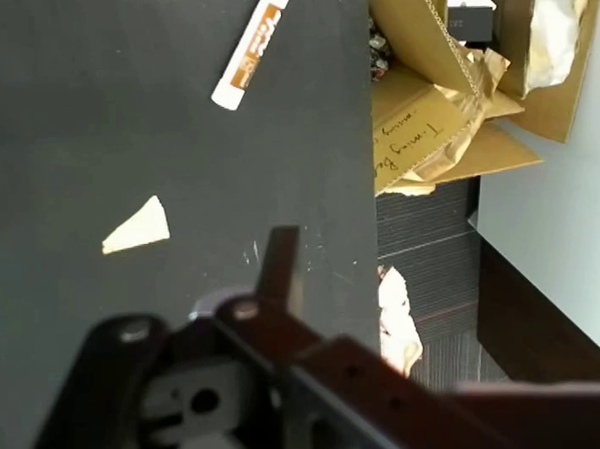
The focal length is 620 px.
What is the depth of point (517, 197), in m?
1.367
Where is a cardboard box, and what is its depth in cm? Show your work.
Pixel: (549, 103)
Endpoints: (496, 32), (589, 49)
Size in pixels = √((589 - 496)² + (49 - 32)²) = 95 px
Real size ≈ 16.8 cm
Depth = focal length × real size / size in pixels = 620 × 16.8 / 95 = 109.6 cm
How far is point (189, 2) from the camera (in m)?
0.411
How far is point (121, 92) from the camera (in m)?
0.421
